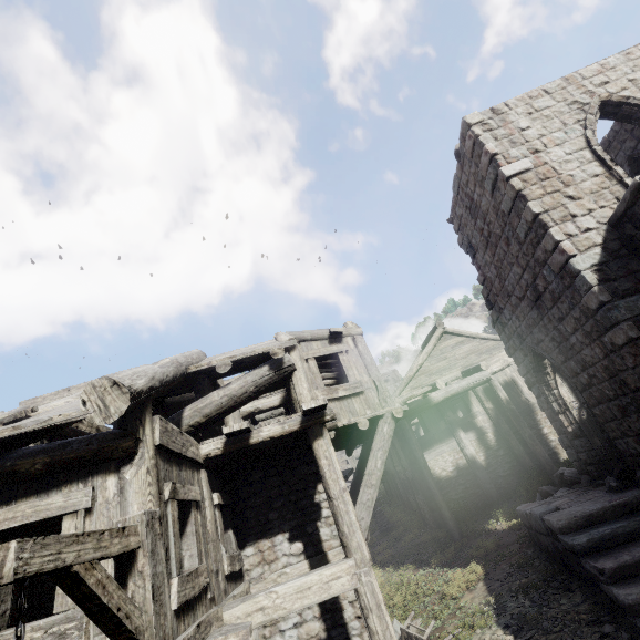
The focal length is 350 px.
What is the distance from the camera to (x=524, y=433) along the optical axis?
1453 cm

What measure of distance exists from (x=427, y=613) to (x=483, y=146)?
492 inches

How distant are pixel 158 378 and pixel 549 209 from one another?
8860mm

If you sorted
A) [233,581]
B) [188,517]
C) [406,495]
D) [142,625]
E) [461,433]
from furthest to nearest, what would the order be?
[406,495], [461,433], [233,581], [188,517], [142,625]

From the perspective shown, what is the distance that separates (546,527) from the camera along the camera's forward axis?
8.28 metres

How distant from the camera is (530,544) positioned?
33.0 ft

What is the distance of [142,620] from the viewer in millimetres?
2673

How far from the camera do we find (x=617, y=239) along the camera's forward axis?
7437 millimetres

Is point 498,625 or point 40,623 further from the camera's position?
point 498,625

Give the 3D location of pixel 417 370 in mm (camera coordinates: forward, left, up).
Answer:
(18483, -5192, -2699)

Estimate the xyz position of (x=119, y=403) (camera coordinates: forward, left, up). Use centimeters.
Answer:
(422, 237, -100)

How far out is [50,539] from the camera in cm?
211

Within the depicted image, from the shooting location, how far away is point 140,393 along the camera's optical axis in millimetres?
4582

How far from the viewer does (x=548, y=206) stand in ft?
26.7

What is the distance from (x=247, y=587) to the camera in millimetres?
7327

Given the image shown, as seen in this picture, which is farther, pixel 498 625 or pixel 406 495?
pixel 406 495

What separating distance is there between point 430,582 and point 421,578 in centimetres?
77

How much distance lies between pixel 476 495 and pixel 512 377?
6.20 metres

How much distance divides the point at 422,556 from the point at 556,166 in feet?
45.0

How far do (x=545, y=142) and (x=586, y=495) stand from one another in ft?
29.9

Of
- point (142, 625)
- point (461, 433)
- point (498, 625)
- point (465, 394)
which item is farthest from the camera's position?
point (465, 394)

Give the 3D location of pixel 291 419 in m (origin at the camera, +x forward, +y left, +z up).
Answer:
(7.17, 0.57, -2.03)
